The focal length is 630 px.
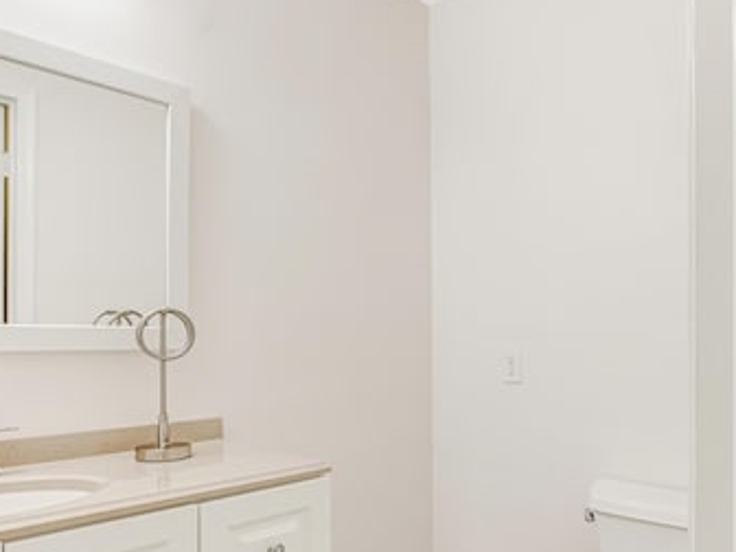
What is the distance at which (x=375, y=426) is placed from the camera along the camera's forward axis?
6.87 feet

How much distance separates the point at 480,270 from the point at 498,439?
1.95 ft

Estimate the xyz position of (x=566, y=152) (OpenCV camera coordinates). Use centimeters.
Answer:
(64, -38, 200)

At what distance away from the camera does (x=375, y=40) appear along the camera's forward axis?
2.26 m

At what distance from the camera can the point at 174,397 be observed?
1.64 m

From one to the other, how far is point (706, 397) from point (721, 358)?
4cm

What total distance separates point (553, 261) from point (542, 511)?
2.66 ft

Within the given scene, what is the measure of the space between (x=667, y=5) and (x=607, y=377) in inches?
42.0

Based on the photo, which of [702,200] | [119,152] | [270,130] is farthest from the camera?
[270,130]

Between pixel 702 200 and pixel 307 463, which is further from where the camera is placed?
pixel 307 463

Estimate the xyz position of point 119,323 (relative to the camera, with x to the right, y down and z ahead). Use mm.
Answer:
(-592, 124, 1567)

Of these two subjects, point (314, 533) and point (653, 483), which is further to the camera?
point (653, 483)

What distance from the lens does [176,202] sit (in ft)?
5.50

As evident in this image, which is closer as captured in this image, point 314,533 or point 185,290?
point 314,533

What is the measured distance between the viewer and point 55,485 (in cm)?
131

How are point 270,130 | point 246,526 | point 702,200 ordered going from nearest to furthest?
point 702,200 < point 246,526 < point 270,130

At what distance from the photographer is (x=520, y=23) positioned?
2165mm

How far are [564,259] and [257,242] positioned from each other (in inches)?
37.2

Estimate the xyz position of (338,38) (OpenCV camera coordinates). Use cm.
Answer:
(-8, -75, 215)

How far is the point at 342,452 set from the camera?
6.52ft

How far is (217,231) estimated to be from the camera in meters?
1.79

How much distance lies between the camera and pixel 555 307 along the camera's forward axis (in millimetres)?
1965

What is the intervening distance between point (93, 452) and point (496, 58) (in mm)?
1754
